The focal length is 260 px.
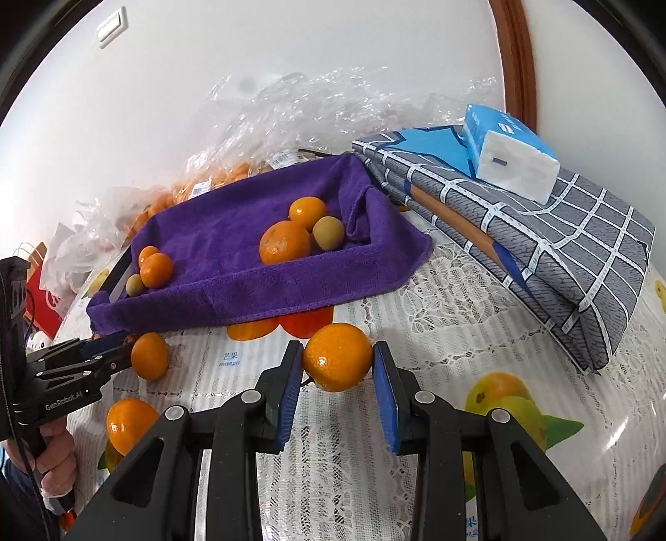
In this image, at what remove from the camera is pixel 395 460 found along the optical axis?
97 mm

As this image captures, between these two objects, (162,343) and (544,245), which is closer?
(544,245)

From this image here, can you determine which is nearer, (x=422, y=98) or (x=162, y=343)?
(x=162, y=343)

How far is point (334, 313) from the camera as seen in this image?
0.169 metres

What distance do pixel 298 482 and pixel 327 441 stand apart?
27 millimetres

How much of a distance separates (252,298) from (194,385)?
75 mm

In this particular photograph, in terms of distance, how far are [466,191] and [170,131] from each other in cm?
53.7

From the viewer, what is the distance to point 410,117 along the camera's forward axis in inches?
13.89

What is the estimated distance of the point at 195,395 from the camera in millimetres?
140

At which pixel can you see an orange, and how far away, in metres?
[337,356], 0.105 metres

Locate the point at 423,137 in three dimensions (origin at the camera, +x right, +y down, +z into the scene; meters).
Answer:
(0.108, -0.185, 0.275)

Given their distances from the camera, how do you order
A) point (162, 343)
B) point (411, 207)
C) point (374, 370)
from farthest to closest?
point (411, 207) > point (162, 343) > point (374, 370)

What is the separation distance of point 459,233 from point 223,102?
1.513 feet

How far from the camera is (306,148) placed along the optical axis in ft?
1.148

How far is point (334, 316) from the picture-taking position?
0.168 meters

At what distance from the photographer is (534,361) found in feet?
0.365

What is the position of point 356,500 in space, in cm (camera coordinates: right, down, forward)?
(0.8, 9.9, 8.6)

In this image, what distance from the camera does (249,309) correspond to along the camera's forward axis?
171mm
